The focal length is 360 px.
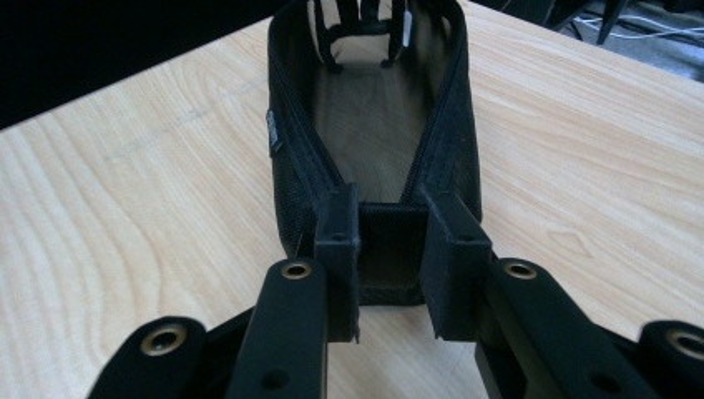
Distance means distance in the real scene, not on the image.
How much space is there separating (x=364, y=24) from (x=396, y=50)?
30 mm

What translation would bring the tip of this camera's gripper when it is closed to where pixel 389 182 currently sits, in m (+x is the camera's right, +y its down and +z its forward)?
(0.012, -0.016, 0.088)

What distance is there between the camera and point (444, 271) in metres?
0.078

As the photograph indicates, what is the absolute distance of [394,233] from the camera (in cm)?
9.2

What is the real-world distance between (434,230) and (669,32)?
73.93 inches

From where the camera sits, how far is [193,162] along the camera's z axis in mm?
223

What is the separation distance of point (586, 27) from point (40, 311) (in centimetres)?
173.4

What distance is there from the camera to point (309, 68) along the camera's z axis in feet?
0.855

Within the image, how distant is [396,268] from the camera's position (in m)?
0.096

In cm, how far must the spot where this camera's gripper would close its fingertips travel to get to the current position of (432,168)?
2.3

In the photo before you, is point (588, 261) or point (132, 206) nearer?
point (588, 261)

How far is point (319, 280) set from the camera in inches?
2.70

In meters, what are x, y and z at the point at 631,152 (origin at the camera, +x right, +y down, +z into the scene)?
(0.169, -0.028, 0.216)

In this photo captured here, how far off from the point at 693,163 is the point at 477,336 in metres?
0.221

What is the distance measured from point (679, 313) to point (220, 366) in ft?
0.624

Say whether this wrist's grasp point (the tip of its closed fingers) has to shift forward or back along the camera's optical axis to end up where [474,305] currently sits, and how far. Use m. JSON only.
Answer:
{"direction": "back", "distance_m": 0.034}

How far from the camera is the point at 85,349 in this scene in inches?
6.02

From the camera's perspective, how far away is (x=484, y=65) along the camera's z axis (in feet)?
0.913

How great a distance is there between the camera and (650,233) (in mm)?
181

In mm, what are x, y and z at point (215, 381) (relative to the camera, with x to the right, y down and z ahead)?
(-23, 31, 61)

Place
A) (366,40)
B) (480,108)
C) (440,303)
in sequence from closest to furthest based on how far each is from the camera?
1. (440,303)
2. (480,108)
3. (366,40)

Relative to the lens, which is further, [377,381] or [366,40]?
[366,40]

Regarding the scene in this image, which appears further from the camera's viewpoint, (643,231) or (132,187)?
(132,187)

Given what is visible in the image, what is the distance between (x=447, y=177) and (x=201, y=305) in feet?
0.405

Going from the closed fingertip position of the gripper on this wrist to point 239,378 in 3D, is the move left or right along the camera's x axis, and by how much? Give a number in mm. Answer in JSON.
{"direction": "left", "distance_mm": 24}

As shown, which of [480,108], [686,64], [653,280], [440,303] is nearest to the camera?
[440,303]

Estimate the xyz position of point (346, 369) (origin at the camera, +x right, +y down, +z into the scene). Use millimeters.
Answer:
(-2, 69, 145)
